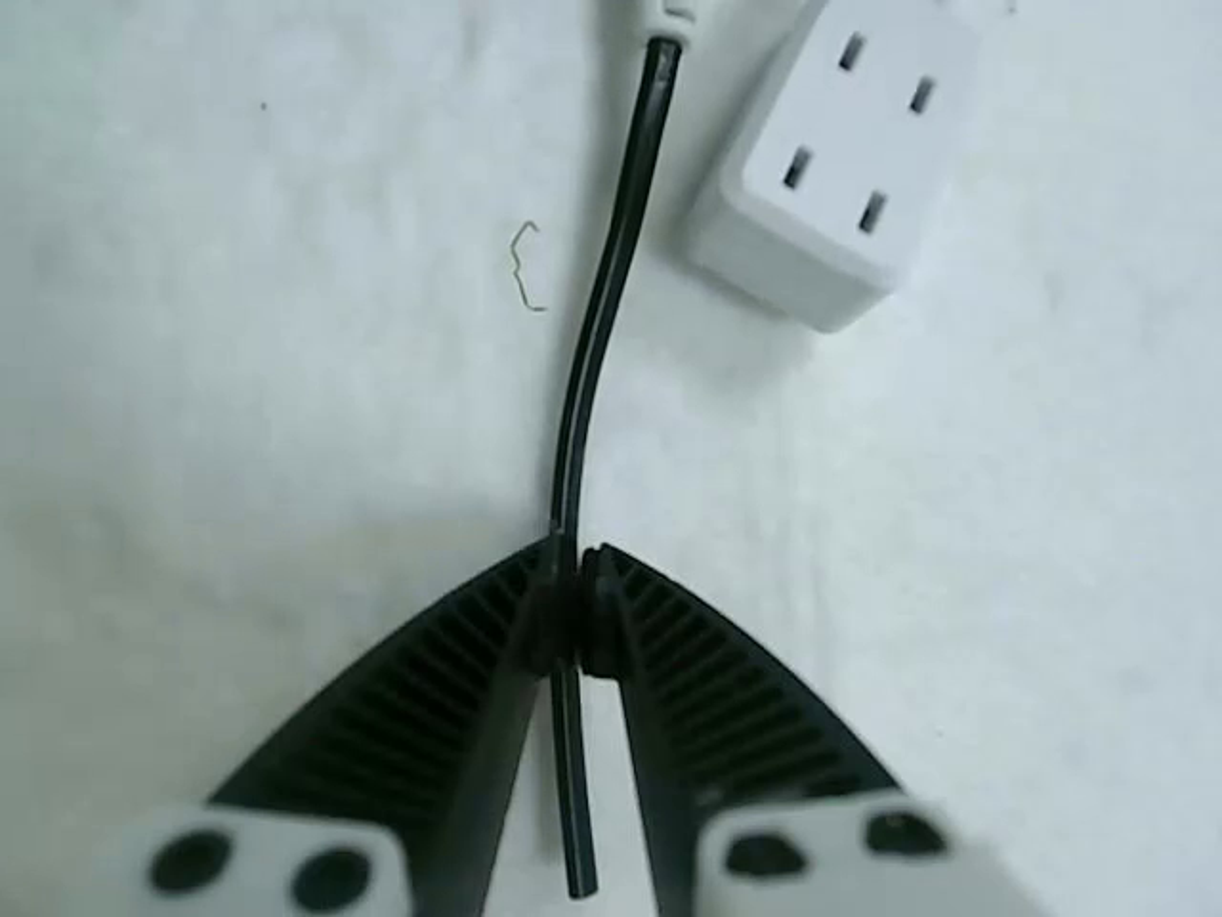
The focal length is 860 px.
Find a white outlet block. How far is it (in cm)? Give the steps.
Location: (833, 163)
Endpoints: (755, 97), (936, 197)
Size in pixels = √((936 − 755)² + (197 − 97)²) = 207 px
Real size ≈ 2.8 cm
Distance = focal length × real size / size in pixels = 860 × 2.8 / 207 = 11.6 cm
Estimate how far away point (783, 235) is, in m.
0.11
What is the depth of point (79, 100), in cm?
12.4
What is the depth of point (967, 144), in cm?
14.8
